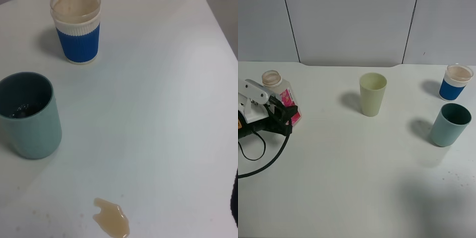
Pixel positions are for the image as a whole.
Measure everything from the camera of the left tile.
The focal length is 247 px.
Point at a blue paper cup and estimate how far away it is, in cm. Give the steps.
Position in the image: (76, 29)
Opposite edges: (57, 32), (99, 32)
Apparent size = 99 - 57 = 42 px
Real size ~ 7.6 cm
Distance from the camera = focal length * real size / apparent size = 247 * 7.6 / 42 = 44.7 cm
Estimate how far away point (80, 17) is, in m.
0.403
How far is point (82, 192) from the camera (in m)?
0.335
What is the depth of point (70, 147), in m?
0.379
